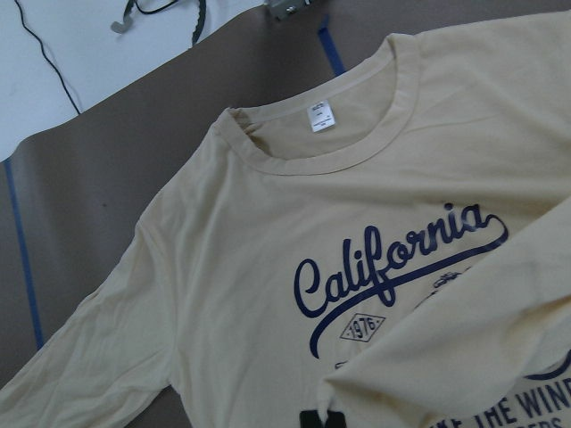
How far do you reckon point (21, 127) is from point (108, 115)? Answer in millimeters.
299 millimeters
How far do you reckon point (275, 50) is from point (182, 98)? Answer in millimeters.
107 millimeters
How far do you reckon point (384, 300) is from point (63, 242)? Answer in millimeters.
344 millimeters
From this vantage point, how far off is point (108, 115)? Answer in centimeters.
45.3 centimeters
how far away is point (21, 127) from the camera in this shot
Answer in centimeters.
65.1 centimeters
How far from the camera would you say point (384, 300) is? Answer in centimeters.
32.5 centimeters
